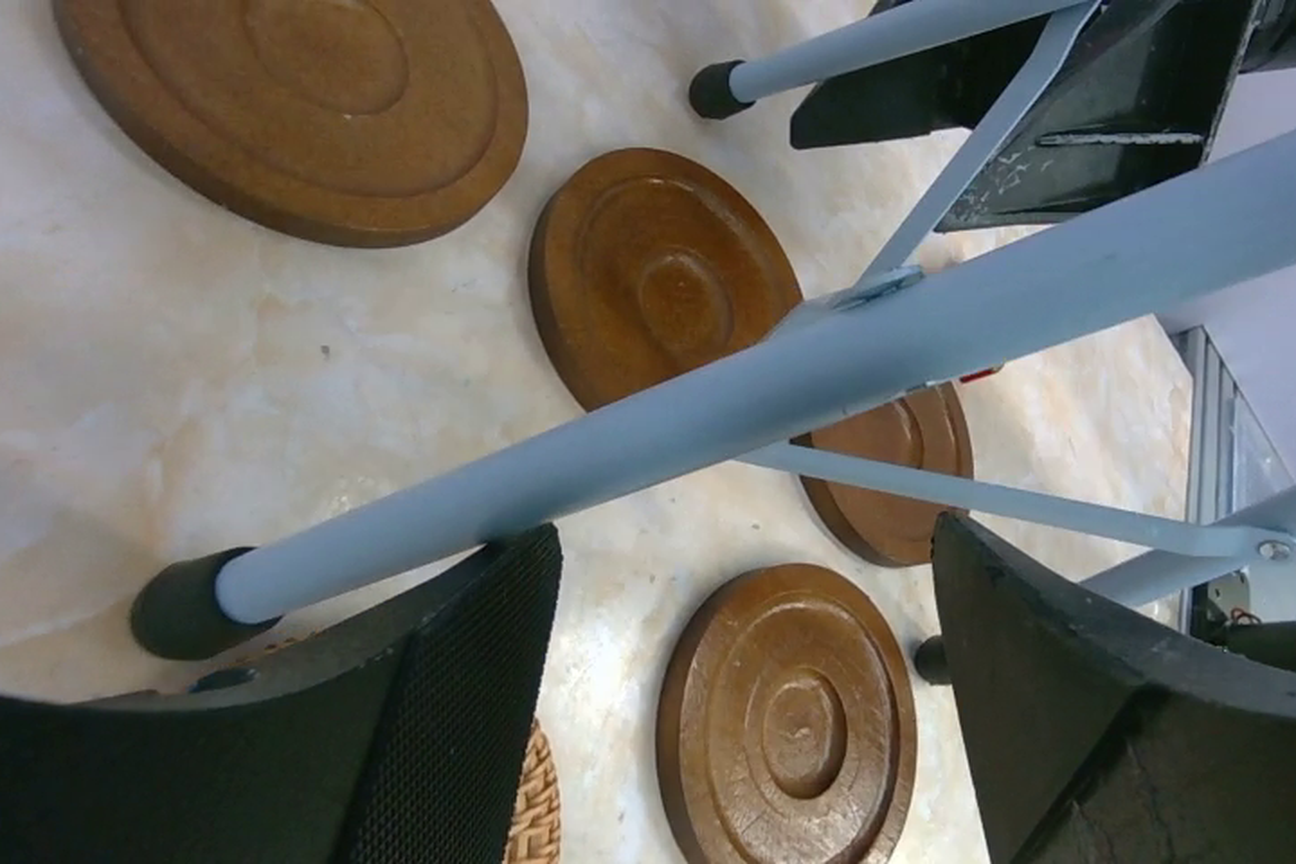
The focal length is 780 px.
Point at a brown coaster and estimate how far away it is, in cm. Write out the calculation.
Pixel: (326, 108)
Opposite edges: (117, 123), (526, 123)
Size in the image = 526 − 117 = 409 px
True size ≈ 10.0 cm
Distance from the camera = focal length × true size / size in the image = 780 × 10.0 / 409 = 19.1 cm
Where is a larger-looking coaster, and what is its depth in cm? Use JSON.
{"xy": [666, 288], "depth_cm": 26.2}
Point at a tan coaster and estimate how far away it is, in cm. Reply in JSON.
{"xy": [544, 818], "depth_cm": 19.4}
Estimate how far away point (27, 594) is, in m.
0.144
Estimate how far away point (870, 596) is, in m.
0.305
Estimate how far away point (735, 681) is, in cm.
24.0
